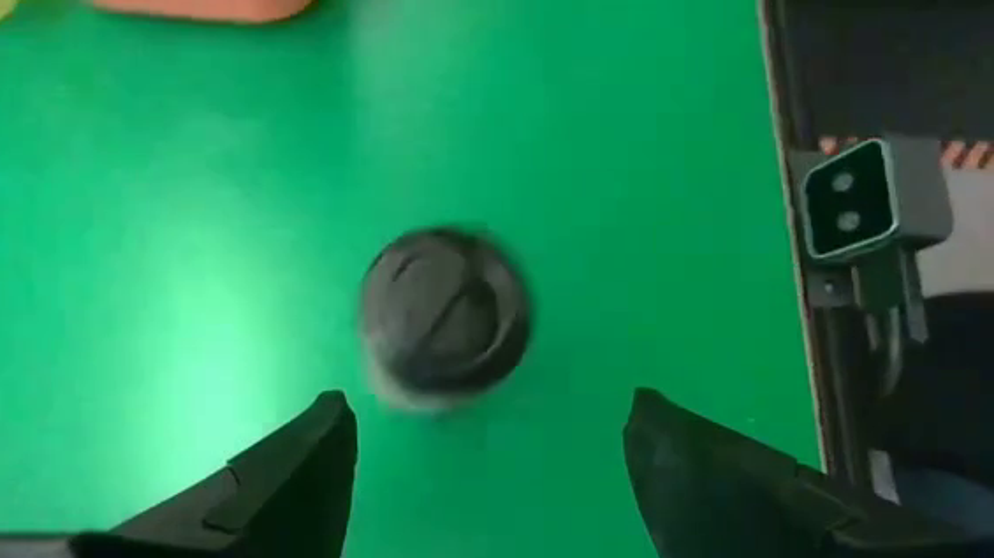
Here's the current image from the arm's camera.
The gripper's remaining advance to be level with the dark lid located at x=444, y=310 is 3.1 centimetres.
